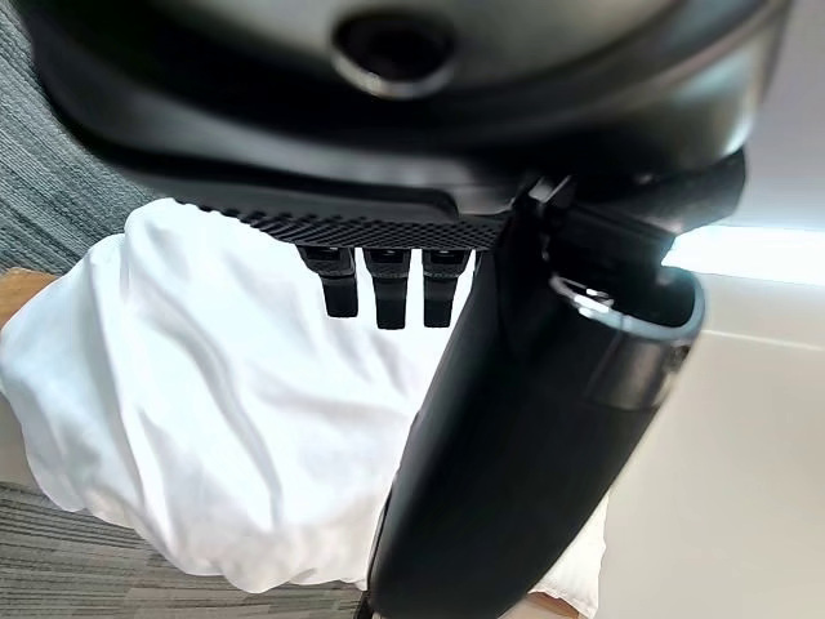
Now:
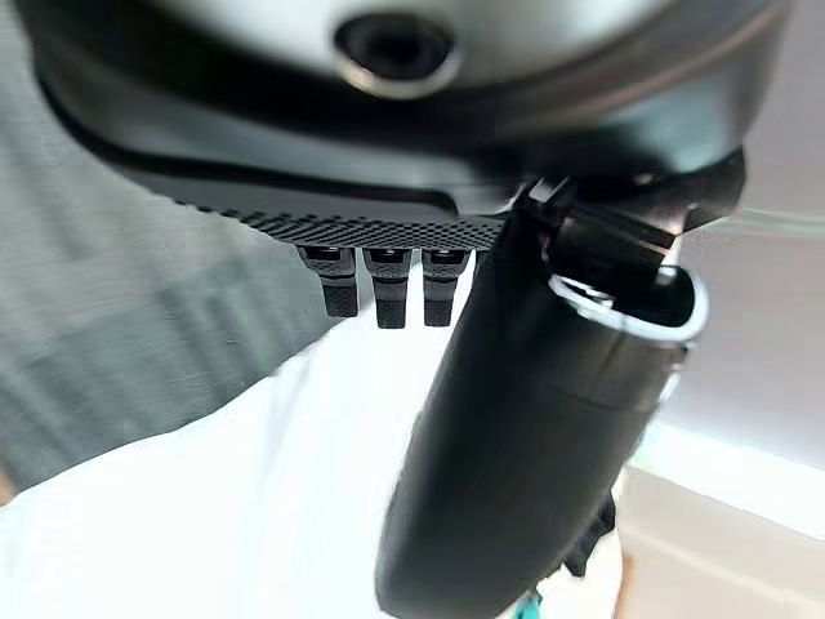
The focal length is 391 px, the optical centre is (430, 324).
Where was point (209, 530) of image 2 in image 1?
hidden
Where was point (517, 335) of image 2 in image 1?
on the gripper
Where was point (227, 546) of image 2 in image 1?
hidden
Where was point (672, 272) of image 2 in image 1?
on the gripper
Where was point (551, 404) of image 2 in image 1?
on the gripper
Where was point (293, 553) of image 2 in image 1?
hidden
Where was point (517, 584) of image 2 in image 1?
on the gripper
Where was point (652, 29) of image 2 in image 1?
on the gripper
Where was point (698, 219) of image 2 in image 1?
on the gripper
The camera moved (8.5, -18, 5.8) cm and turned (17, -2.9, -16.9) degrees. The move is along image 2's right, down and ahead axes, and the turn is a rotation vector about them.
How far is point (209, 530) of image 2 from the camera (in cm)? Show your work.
Same point in image 1: hidden, so can't triangulate
Estimated depth ~ 31.6 cm
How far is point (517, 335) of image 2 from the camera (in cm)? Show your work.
Same point in image 1: it moves with the camera, so can't triangulate
Estimated depth ~ 5.2 cm
